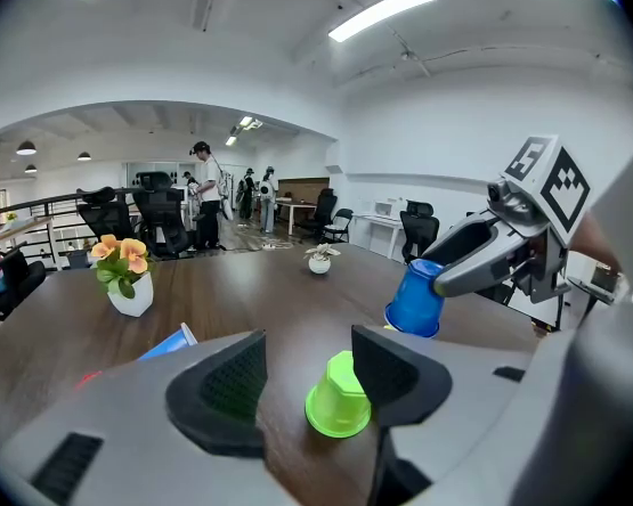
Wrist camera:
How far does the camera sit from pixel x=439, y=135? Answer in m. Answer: Looks like 1.731 m.
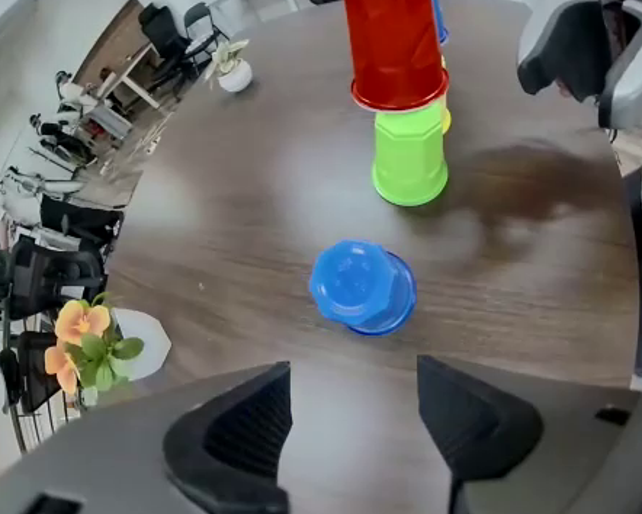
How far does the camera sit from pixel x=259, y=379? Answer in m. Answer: Looks like 0.092 m.
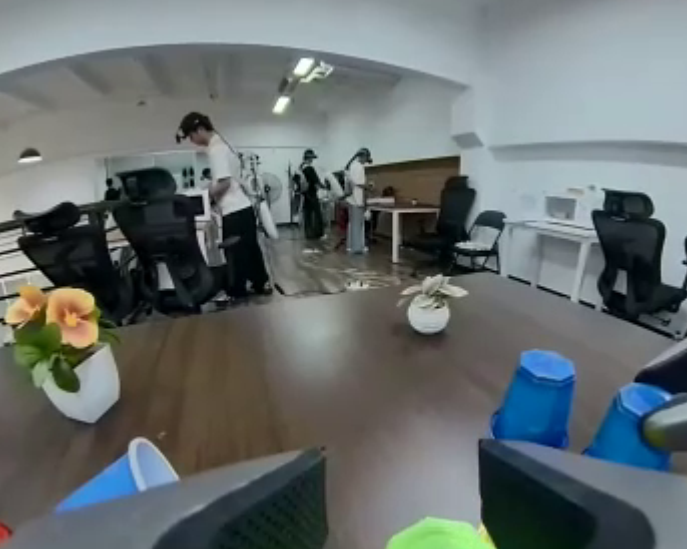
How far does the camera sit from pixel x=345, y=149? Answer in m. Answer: Looks like 5.463 m.
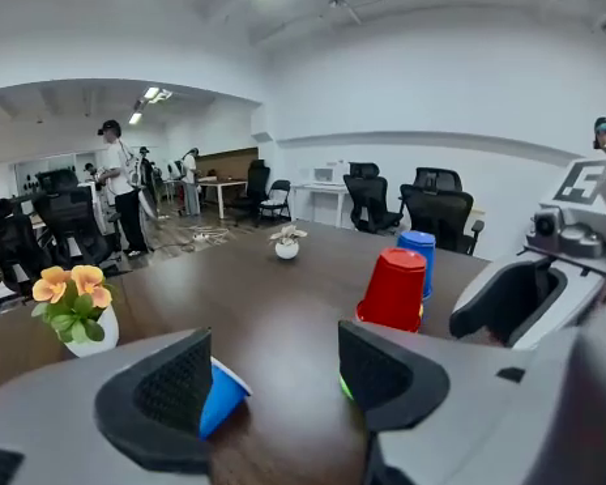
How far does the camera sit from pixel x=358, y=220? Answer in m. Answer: Looks like 2.299 m.
